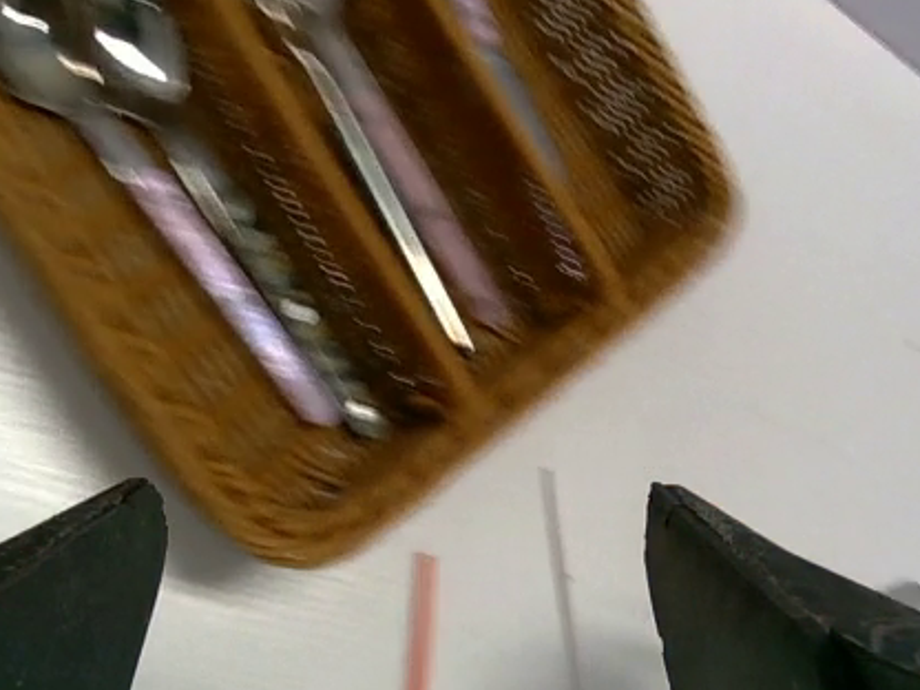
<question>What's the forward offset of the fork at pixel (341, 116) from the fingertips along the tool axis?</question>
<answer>approx. 25cm</answer>
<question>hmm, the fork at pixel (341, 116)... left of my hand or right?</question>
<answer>left</answer>
